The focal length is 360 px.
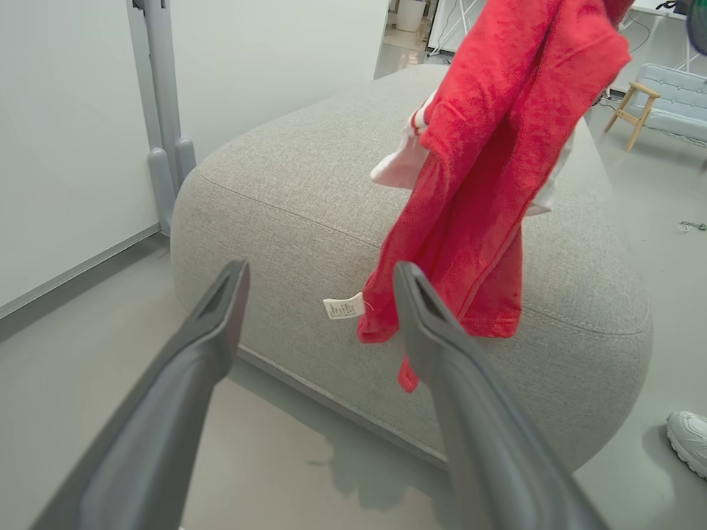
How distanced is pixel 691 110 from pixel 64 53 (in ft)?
10.147

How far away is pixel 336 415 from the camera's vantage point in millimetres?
559

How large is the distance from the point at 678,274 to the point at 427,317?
1462 millimetres

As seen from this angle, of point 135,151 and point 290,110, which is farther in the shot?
point 290,110

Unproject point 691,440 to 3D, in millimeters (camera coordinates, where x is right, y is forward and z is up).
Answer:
(531, 599, -277)

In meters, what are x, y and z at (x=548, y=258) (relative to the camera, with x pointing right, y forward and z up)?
(0.183, 0.357, 0.007)

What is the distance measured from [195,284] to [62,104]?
0.333 meters

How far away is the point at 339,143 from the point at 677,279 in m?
1.223

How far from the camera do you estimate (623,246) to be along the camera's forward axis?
1.343ft

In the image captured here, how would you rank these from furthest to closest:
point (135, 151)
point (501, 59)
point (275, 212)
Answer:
point (135, 151) → point (275, 212) → point (501, 59)

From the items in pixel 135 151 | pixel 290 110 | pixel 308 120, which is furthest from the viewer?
pixel 290 110

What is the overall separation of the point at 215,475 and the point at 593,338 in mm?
458

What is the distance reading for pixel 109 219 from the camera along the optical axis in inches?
23.68

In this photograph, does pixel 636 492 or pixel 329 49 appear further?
pixel 329 49

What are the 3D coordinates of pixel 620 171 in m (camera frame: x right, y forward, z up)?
(1.348, 1.911, 0.474)

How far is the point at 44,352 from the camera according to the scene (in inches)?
20.53

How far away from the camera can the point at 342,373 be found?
417mm

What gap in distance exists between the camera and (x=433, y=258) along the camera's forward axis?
22.6cm

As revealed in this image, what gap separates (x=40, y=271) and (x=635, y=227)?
1.783m

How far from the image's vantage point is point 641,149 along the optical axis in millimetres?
2349

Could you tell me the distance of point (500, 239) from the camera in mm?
195

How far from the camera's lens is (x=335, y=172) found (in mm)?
408

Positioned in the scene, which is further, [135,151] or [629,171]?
[629,171]
